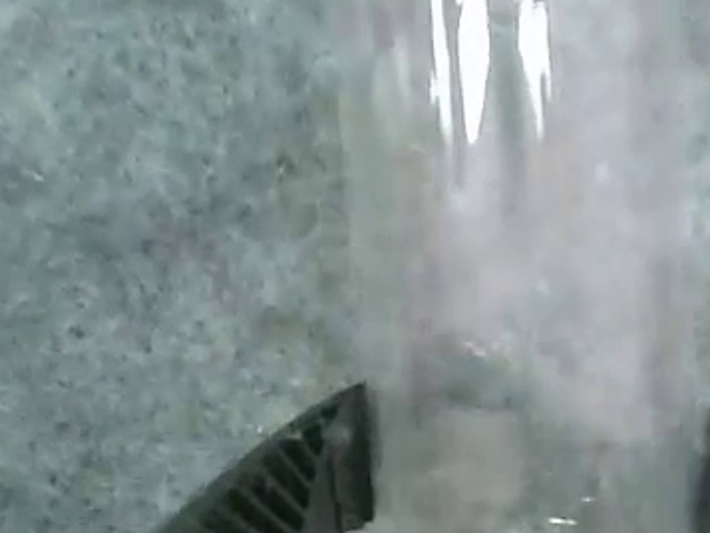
need distance the spot at (181,494) to the spot at (293,88)
(1) 6 centimeters (2) 12 centimeters
1
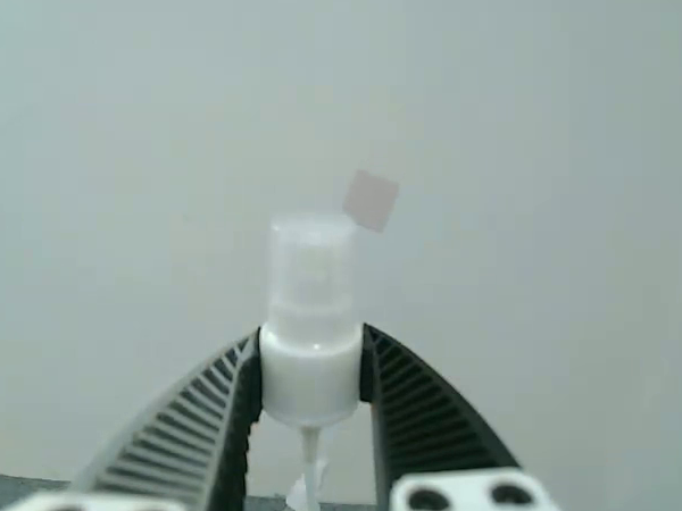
need distance the spot at (460,59) to the spot at (620,233)
(1) 28 centimeters (2) 14 centimeters
1
